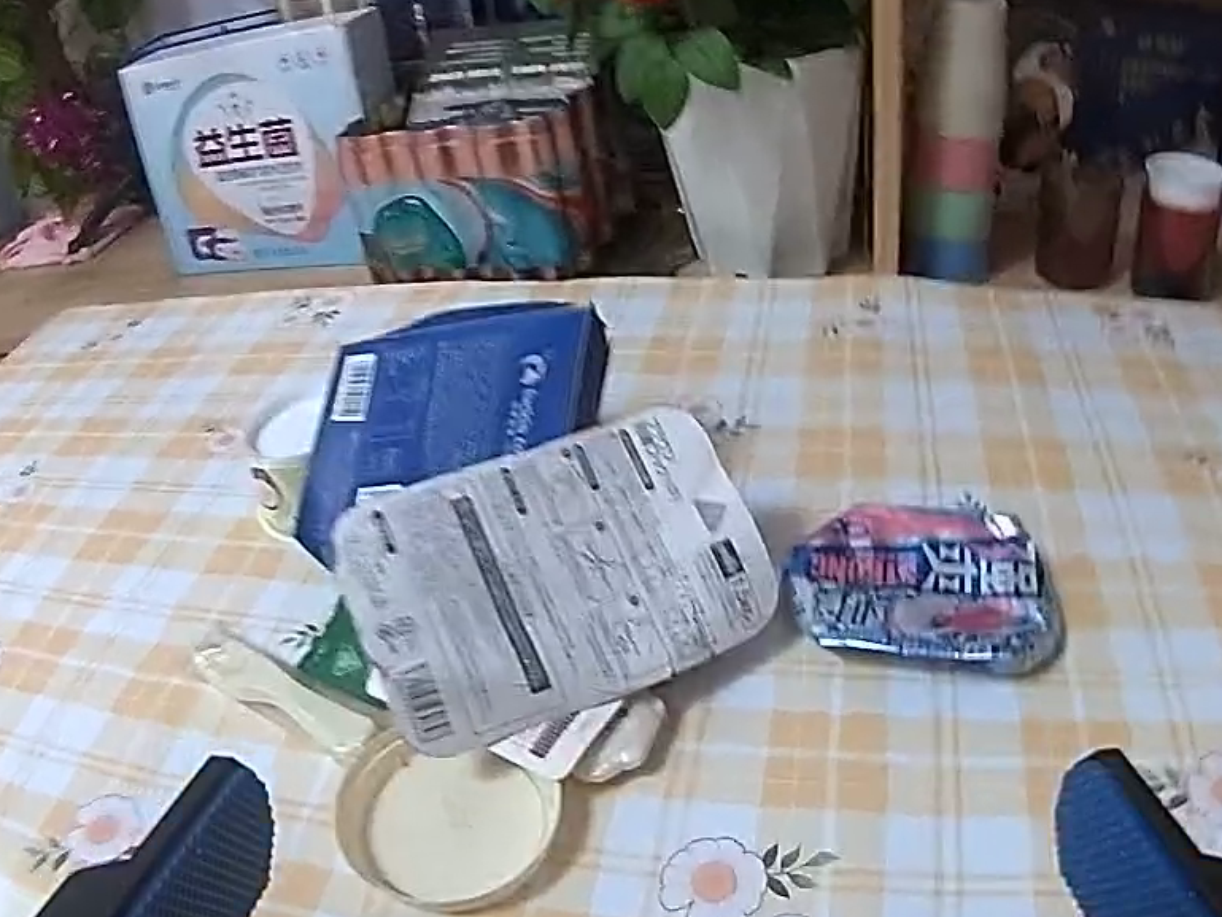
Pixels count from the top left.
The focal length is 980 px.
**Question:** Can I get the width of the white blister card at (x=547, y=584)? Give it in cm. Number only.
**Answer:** 10.7

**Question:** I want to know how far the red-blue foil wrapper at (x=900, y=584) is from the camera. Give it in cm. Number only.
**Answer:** 42.8

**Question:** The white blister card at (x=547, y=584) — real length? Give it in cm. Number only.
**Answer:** 16.7

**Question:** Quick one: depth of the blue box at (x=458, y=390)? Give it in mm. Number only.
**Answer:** 463

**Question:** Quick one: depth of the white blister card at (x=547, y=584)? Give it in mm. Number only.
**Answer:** 388

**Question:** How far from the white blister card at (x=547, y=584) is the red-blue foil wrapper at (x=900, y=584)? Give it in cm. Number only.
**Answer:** 15.7

